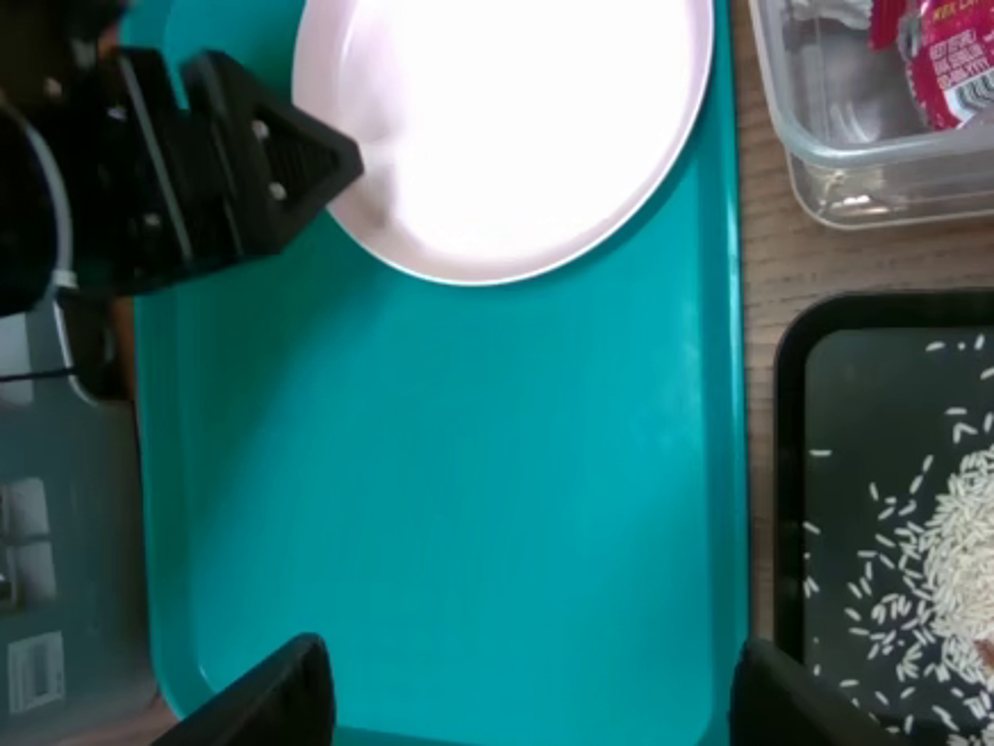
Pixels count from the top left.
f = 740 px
What left-right shift would put the TCP in line with the teal tray at (x=446, y=456)? Measure in centimetres.
4 left
Is the teal tray at (x=446, y=456) still farther away than 41 cm along the line the tool tip is pointing? Answer yes or no.
no
